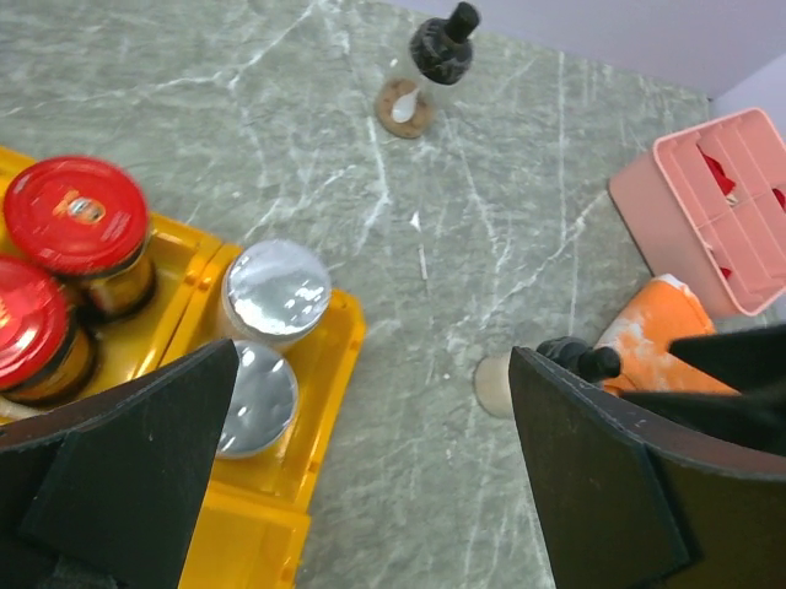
**The small bottle @ (435, 60), left of the hand or right of it?**
right

**Depth reading at the small bottle @ (435, 60)? Say it as you would aloud.**
forty-three centimetres

